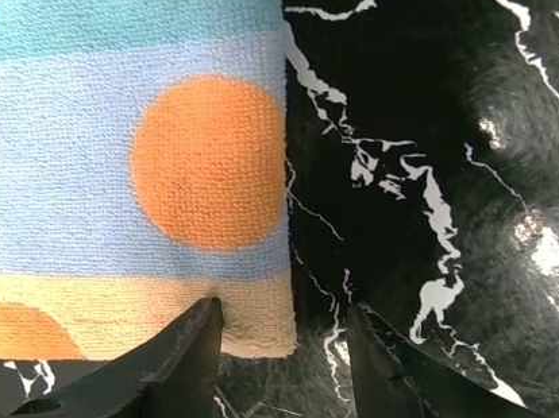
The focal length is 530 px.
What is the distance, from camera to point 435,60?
5.14 inches

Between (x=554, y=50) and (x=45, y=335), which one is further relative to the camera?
(x=45, y=335)

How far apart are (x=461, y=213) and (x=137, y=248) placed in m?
0.087

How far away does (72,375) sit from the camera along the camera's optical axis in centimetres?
18.0

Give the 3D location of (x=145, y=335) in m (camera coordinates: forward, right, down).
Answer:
(0.150, -0.039, 0.036)

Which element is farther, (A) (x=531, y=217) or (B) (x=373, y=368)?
(A) (x=531, y=217)

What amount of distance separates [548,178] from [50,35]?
12.9 centimetres

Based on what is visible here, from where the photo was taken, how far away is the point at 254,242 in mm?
136

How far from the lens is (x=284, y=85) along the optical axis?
131mm

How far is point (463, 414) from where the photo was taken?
7.2 centimetres

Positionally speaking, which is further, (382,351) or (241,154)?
(241,154)

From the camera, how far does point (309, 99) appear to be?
0.140m

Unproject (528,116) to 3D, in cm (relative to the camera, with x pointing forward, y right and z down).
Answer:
(12.8, 6.1, -2.2)

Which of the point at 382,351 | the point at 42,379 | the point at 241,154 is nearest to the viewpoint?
the point at 382,351

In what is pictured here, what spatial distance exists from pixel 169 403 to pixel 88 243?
7.0 centimetres

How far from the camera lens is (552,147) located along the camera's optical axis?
0.421 feet

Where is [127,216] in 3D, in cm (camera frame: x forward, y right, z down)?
(14.2, -4.1, 0.2)

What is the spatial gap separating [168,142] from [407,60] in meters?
0.063

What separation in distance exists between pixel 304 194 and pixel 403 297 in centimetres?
4.0

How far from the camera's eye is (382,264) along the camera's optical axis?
0.145 m

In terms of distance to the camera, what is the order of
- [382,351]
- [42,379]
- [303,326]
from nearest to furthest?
[382,351], [303,326], [42,379]

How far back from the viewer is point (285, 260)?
0.139 metres

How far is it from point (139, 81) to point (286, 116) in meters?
0.038
